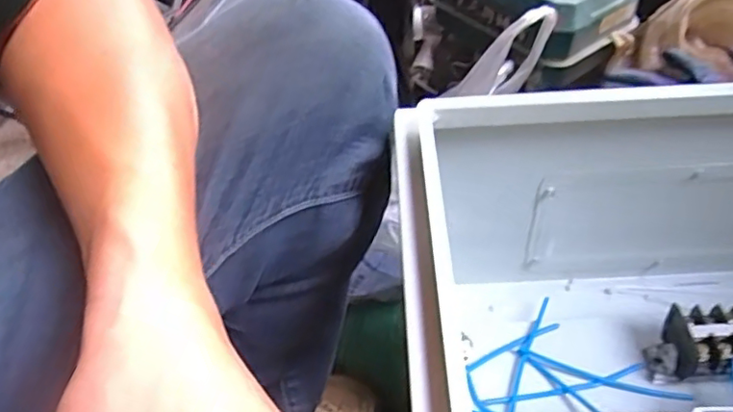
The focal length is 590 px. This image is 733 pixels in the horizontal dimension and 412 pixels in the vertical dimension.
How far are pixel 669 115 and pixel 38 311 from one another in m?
0.36

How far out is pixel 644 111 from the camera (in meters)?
0.33

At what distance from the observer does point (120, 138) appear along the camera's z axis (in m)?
0.25

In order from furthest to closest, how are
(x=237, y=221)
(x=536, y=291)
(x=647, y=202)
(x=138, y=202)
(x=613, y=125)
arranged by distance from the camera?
(x=536, y=291), (x=647, y=202), (x=613, y=125), (x=237, y=221), (x=138, y=202)

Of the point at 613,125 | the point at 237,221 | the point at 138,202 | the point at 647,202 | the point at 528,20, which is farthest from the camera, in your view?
the point at 528,20

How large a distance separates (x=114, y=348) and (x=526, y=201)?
0.979ft

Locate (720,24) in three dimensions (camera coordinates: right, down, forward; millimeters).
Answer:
(491, -252, 805)

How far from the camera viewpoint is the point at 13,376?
312 mm

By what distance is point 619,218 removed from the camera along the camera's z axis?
428mm

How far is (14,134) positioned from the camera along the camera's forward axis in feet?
3.44

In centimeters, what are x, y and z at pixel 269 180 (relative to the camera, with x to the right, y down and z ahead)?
(-5.2, -1.4, 32.6)

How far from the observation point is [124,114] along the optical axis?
0.26 metres

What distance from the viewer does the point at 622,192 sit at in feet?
1.33

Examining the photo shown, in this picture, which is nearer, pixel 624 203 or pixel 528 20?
pixel 624 203

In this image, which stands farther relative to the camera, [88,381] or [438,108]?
[438,108]

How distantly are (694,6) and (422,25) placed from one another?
1.710 feet

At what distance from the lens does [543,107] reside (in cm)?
33.0

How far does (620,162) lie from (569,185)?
36 millimetres

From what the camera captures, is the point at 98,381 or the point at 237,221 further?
the point at 237,221

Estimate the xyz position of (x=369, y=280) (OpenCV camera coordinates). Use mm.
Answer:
(4, 76, 602)

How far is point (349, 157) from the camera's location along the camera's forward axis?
13.43 inches

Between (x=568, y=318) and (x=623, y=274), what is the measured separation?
0.224 ft

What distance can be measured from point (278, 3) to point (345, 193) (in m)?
0.11
